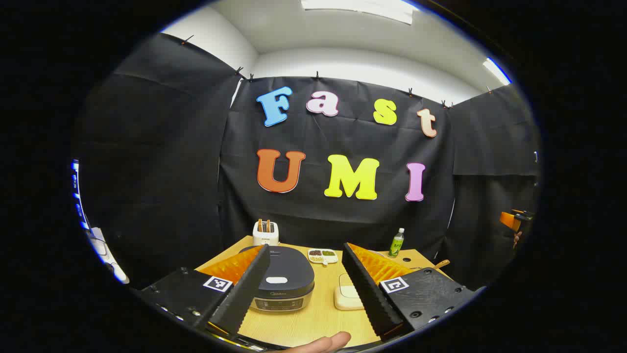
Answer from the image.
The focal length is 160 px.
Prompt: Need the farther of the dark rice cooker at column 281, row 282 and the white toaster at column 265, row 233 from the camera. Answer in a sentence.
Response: Checking the dark rice cooker at column 281, row 282 against the white toaster at column 265, row 233, the farther from the camera turns out to be the white toaster.

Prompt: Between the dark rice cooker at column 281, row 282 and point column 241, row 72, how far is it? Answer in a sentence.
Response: distance from point column 241, row 72 to the dark rice cooker at column 281, row 282 is roughly 157.1 cm

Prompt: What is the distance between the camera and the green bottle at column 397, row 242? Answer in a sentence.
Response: The green bottle at column 397, row 242 is at a depth of 71.4 cm.

